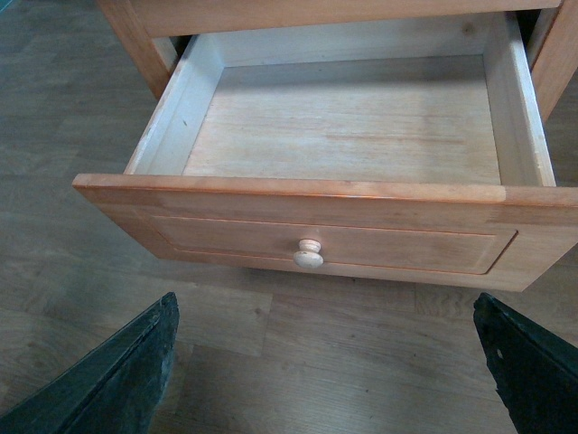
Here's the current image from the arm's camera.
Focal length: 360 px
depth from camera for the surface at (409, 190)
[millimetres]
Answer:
225 millimetres
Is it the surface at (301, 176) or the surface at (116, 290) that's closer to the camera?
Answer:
the surface at (301, 176)
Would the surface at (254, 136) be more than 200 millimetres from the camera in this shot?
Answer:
yes
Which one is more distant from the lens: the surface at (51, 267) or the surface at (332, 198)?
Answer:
the surface at (51, 267)
